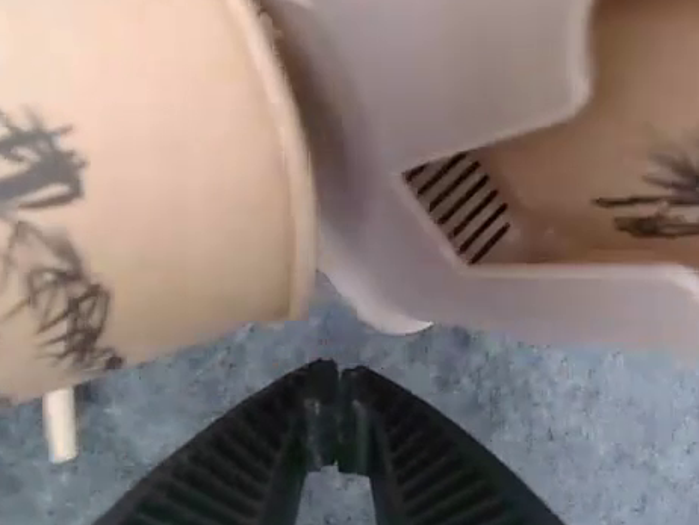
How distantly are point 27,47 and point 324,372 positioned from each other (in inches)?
2.90

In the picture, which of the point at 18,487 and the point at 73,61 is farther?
the point at 18,487

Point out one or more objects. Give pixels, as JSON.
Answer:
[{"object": "basket", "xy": [503, 76]}, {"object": "leaning cup", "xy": [80, 167]}]

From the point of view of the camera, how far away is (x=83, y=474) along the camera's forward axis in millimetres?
149

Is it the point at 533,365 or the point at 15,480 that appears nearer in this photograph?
the point at 15,480

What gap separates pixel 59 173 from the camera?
0.084 meters

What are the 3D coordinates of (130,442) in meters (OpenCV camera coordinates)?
(-0.048, 0.039, 0.153)

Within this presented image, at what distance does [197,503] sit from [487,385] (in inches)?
4.57

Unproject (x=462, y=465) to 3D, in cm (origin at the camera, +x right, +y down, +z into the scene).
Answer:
(1.7, 3.0, 10.1)

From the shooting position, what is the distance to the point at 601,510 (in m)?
0.210

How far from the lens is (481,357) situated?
19.3cm

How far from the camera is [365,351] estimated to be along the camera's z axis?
0.585 feet

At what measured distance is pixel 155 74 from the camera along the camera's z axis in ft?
0.287

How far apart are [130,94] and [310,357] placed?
0.324 ft

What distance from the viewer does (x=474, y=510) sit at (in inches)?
3.62

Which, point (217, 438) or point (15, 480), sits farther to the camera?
point (15, 480)

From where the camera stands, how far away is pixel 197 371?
0.159m
